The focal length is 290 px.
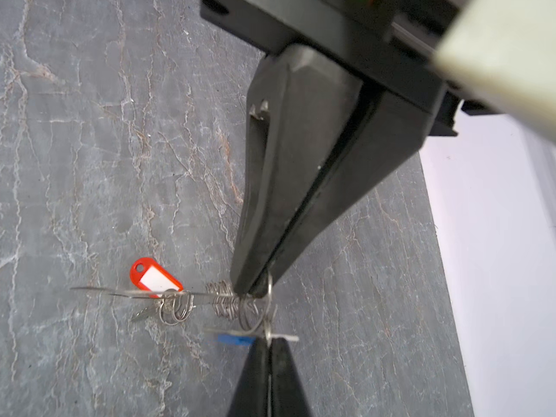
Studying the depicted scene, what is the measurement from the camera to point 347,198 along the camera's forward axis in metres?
0.091

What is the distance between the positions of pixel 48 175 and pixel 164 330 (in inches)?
5.56

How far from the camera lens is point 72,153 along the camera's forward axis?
0.719 feet

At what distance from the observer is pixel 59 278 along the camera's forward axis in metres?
0.200

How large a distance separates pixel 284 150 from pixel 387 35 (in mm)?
38

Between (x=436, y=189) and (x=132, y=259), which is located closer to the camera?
(x=132, y=259)

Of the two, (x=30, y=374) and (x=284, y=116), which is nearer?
(x=284, y=116)

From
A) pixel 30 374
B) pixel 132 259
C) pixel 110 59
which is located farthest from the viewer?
pixel 110 59

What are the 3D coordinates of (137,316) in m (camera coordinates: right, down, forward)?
(-0.109, 0.078, 0.225)

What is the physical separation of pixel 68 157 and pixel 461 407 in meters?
0.613

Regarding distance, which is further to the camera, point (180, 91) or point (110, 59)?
point (180, 91)

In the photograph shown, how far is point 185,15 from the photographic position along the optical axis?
0.317 meters

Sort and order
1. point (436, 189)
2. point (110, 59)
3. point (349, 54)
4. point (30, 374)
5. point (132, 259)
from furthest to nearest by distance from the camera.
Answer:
point (436, 189), point (110, 59), point (132, 259), point (30, 374), point (349, 54)

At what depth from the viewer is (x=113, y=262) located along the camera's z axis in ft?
0.728

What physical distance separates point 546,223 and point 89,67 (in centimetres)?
66.0

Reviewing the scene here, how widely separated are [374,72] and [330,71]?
0.038 feet

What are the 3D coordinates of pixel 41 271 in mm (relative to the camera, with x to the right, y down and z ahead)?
(-161, 40, 194)

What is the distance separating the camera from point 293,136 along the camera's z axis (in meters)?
0.078

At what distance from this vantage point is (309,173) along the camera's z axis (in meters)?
0.085

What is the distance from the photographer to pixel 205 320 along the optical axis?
25.8cm

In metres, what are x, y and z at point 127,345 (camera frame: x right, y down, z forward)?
(-0.112, 0.095, 0.217)

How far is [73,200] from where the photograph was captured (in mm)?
214

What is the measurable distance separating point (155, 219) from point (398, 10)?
9.04 inches
